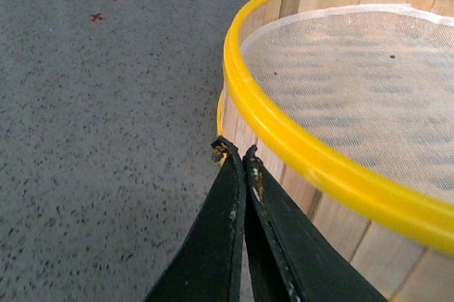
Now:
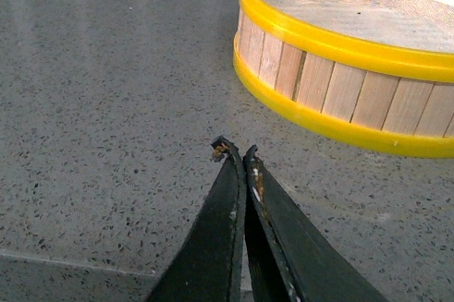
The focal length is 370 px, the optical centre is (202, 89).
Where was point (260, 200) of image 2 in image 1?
on the gripper
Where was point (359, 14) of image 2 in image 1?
[392, 58]
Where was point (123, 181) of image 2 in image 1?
out of view
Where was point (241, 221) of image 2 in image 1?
on the gripper
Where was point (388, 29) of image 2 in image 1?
[437, 88]
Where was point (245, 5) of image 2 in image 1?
[228, 81]
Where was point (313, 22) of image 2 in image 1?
[331, 77]
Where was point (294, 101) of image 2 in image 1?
hidden
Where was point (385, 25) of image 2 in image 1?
[431, 80]
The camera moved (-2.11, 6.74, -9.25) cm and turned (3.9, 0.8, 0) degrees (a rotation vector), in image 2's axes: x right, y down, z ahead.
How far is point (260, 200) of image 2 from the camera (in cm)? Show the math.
Match in image 1: it moves with the camera, so can't triangulate
Depth ≈ 7.9 cm
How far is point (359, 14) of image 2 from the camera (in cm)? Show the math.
Match in image 1: (392, 58)
Lens distortion: small
With the camera's turn undone = (392, 58) rotated by (-3.9, -0.8, 0) degrees = (385, 83)
Shift in y = 83 − 14 = 69 px
Pixels from centre = 83 − 89 = -6 px
Depth = (focal length × move down − pixels from centre × move ahead) ÷ shift = (370 × 6.74 − (-6) × (-9.25)) ÷ 69 = (2493.8 − 55.5) ÷ 69 = 2438.3 ÷ 69 = 35.3 cm
